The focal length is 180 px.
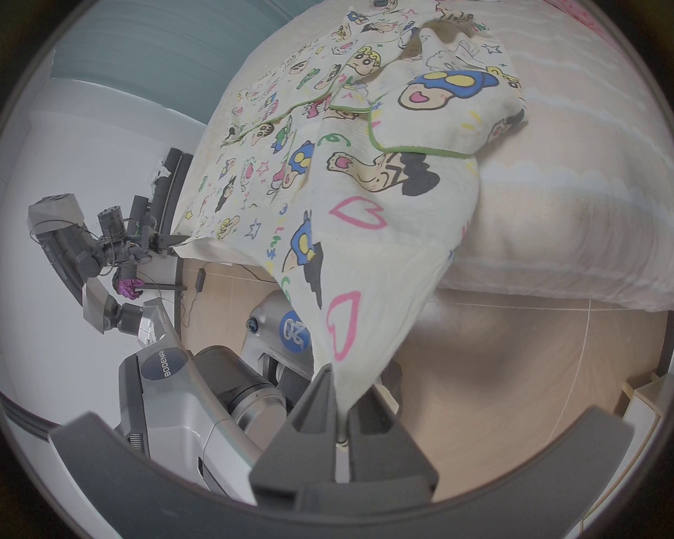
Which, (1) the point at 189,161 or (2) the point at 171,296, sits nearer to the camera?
(1) the point at 189,161

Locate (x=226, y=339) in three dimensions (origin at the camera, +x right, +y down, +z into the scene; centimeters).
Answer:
(-74.4, 47.1, 106.6)

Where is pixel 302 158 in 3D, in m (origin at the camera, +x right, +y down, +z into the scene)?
(-0.033, -0.106, 0.155)

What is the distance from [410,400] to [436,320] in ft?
0.900

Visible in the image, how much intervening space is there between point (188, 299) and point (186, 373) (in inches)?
78.78

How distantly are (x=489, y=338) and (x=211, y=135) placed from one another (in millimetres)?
1122

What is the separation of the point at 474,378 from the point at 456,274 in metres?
0.494

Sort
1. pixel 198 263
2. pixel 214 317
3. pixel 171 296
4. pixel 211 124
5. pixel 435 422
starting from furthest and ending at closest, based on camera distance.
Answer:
pixel 171 296 > pixel 198 263 > pixel 214 317 > pixel 211 124 > pixel 435 422

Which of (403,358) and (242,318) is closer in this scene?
(403,358)

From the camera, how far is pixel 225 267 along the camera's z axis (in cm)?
114.7

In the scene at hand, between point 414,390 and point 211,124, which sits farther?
point 211,124

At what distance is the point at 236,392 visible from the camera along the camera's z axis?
21.9cm

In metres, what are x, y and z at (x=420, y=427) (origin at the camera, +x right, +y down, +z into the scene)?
(0.276, 0.515, 0.444)

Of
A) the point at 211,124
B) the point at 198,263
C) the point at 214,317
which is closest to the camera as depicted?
the point at 211,124

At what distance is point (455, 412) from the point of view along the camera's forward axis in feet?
1.320

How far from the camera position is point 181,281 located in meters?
1.809

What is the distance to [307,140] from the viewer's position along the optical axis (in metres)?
0.157

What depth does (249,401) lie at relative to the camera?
21.1 cm

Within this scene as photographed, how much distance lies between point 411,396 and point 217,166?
0.815 meters

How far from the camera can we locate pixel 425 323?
0.501m

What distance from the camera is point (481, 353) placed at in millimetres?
398

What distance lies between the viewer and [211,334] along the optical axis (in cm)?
120.5

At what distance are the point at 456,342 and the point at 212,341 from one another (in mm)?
1564
